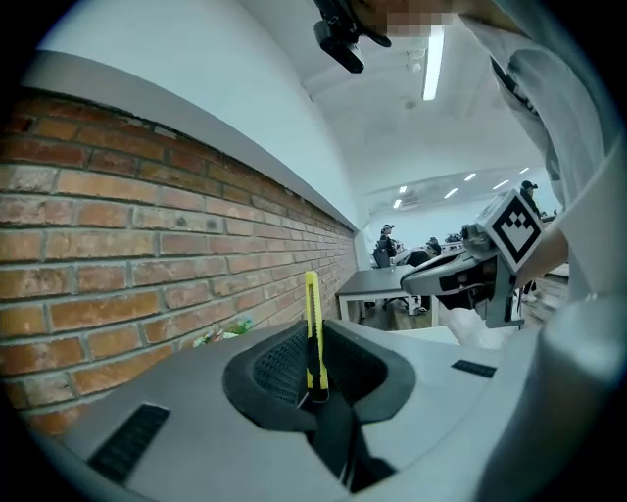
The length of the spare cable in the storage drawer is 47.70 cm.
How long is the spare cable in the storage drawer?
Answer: The spare cable in the storage drawer is 47.70 cm long.
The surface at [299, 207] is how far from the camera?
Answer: About 88.7 cm.
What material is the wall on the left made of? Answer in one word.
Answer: Brick
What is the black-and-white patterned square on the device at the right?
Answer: A fiducial marker
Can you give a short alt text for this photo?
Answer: A wrist camera view of a gripper holding up a yellow object above a grey table beside a brick wall.
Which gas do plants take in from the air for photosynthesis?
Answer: Carbon dioxide
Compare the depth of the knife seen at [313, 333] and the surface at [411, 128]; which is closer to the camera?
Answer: The knife seen at [313, 333].
